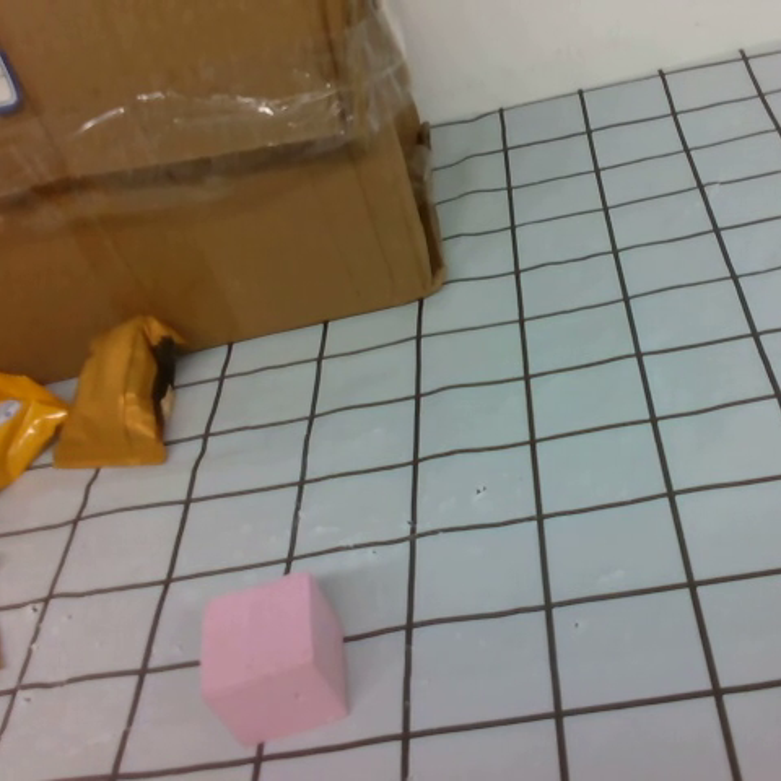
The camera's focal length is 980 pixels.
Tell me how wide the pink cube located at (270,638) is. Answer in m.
Something like 0.051 meters.

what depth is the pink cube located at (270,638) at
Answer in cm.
The depth is 32.6 centimeters.

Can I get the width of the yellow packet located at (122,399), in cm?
It measures about 4.5 centimeters.

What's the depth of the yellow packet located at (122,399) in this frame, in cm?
43.2 centimeters or so.

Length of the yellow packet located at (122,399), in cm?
It's 6.7 centimeters long.

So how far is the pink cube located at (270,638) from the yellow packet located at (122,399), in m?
Somewhere around 0.159 meters.

